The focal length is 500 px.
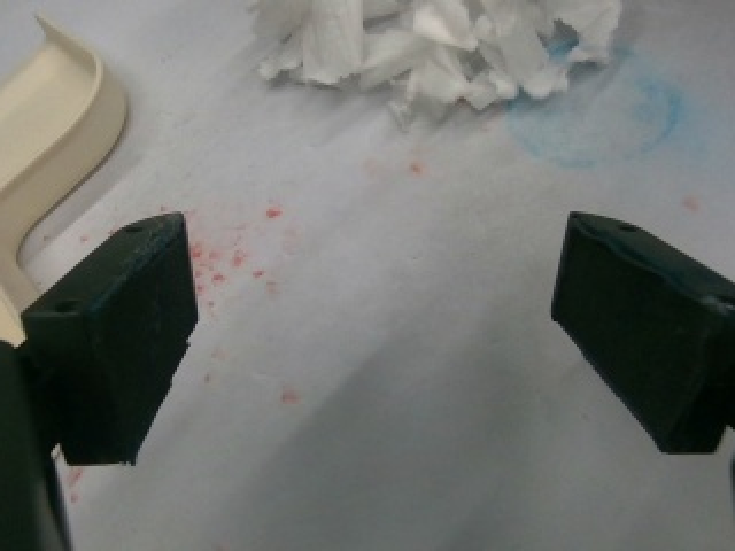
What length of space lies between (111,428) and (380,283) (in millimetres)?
77

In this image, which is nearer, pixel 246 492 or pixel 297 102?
pixel 246 492

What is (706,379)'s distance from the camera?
7.1 centimetres

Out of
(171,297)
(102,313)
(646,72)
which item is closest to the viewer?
(102,313)

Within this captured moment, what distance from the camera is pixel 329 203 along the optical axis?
0.150 meters

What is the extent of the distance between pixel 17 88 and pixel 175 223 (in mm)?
190

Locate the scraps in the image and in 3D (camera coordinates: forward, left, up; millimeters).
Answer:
(437, 44), at (169, -23, 78)

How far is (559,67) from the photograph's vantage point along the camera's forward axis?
0.154 meters

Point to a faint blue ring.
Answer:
(598, 113)

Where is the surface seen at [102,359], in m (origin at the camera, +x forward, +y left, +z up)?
(0.068, 0.037, -0.012)

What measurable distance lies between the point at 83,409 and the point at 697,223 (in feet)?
0.441

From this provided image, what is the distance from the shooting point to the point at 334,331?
0.130m

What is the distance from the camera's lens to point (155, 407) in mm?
83

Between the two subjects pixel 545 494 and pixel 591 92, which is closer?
pixel 545 494

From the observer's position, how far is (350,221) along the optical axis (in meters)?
0.146

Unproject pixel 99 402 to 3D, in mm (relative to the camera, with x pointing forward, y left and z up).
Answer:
(70, 39, -18)

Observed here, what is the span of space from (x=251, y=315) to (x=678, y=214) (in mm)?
112

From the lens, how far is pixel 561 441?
0.349 feet

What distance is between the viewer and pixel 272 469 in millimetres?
117
